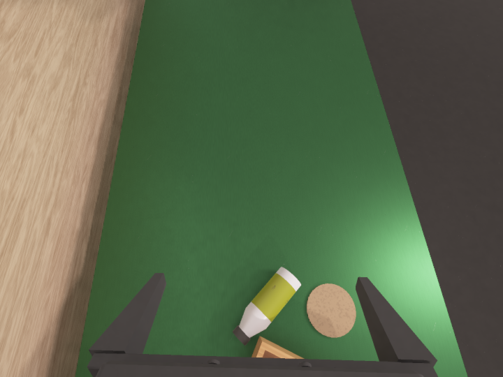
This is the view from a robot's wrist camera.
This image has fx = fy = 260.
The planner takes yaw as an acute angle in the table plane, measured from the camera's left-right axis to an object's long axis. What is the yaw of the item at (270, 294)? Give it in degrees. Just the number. 47
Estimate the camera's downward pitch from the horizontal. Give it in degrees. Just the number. 66
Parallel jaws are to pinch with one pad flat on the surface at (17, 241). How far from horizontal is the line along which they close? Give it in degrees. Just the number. 0
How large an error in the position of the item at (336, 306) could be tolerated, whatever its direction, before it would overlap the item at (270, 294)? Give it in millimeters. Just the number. 29
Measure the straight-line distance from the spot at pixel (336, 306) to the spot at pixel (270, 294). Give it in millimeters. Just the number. 132
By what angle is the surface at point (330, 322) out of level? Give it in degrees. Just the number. 0
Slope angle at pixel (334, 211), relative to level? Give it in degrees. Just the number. 0
